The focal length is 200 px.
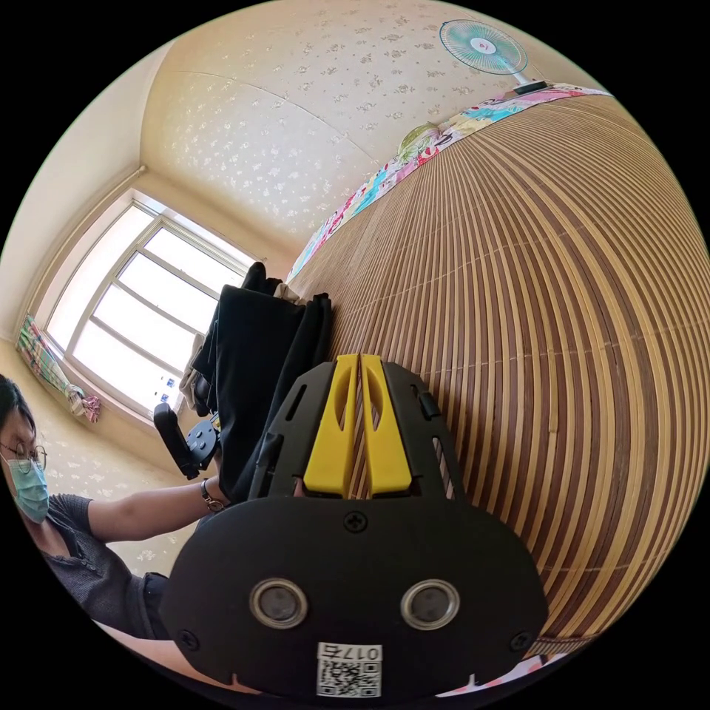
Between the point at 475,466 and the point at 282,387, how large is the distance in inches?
8.75

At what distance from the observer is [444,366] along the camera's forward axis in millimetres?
167

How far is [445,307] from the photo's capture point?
0.195 metres

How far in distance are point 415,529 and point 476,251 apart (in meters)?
0.248

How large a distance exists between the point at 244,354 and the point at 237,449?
0.169 meters

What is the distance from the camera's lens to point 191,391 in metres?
0.825

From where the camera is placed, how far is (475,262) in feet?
0.593

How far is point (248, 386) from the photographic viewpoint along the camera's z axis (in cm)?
33.2

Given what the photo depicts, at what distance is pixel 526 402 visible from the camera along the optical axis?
10.1 cm

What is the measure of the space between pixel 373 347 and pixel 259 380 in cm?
21.4

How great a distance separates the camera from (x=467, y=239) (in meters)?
0.202

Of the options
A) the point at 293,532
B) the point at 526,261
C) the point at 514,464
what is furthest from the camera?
the point at 526,261

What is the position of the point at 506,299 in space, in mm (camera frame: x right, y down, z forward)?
(125, -53, 138)

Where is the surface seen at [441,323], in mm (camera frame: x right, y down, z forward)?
(87, -39, 191)

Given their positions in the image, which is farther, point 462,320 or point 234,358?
point 234,358

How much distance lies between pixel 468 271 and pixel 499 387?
0.130m

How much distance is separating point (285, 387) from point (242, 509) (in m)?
0.216

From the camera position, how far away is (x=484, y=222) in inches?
7.38

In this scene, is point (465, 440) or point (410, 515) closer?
point (410, 515)

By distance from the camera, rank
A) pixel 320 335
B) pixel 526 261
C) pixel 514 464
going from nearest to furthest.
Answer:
pixel 514 464 → pixel 526 261 → pixel 320 335

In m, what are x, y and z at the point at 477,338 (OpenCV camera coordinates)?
(0.100, -0.020, 0.149)

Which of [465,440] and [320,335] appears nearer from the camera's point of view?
[465,440]

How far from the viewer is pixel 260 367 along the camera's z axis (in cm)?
34.7
